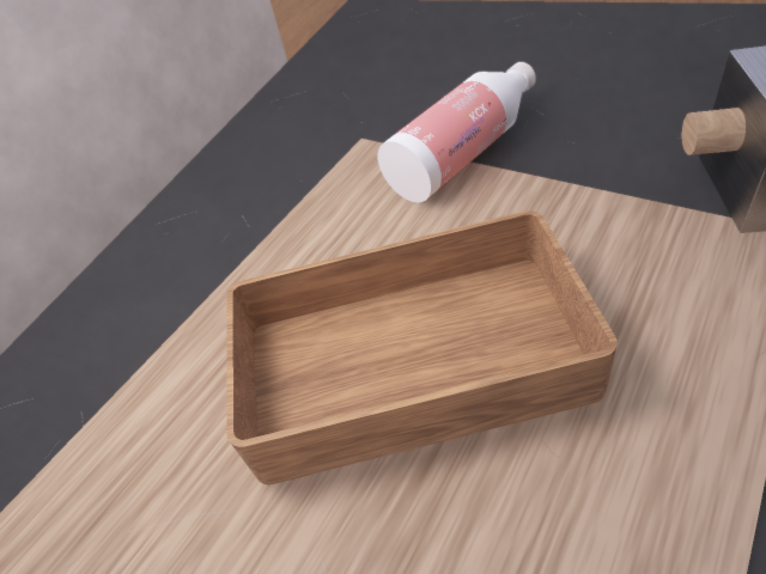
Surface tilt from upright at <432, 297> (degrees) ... 90
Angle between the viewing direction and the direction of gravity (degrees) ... 43
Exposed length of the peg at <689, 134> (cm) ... 3.5
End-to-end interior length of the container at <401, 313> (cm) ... 23.5
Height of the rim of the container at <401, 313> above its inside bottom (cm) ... 5.0
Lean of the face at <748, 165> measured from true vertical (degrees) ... 0
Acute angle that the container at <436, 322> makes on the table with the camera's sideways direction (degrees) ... 11
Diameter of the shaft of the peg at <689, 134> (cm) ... 3.3
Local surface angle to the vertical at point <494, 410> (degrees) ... 0
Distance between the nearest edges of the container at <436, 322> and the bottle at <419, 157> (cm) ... 8.7
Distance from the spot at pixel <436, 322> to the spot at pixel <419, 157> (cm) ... 15.3
